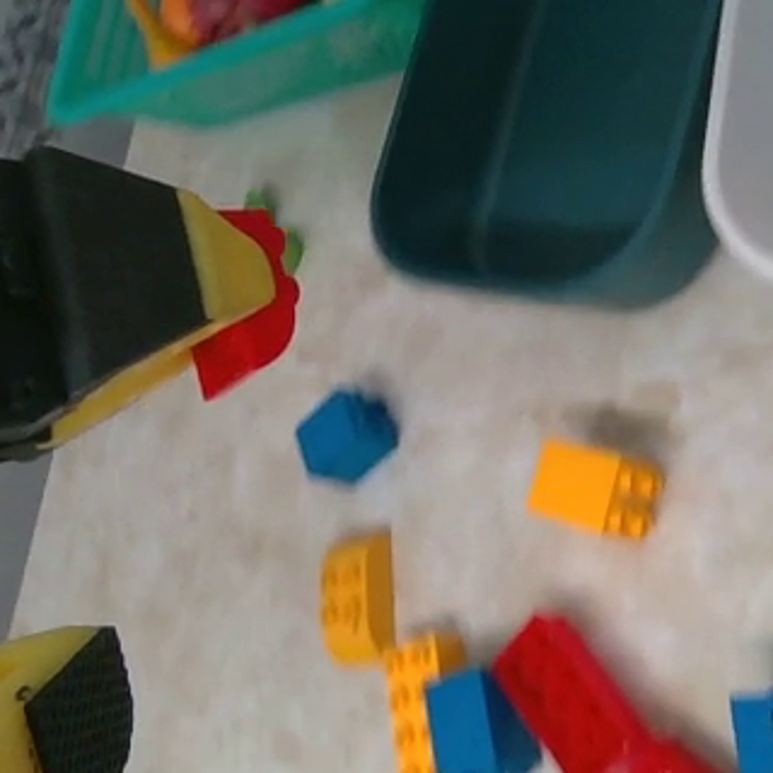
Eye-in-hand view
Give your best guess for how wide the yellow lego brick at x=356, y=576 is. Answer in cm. It measures about 3.5 centimetres.
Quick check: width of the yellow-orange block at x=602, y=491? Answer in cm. Looks like 3.1 centimetres.
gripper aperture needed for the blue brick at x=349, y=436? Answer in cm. The blue brick at x=349, y=436: about 5.0 centimetres.
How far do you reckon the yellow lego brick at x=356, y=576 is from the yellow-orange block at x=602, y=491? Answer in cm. I'd say 15.0 centimetres.
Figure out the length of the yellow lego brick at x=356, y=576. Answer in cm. Around 5.7 centimetres, longest side.
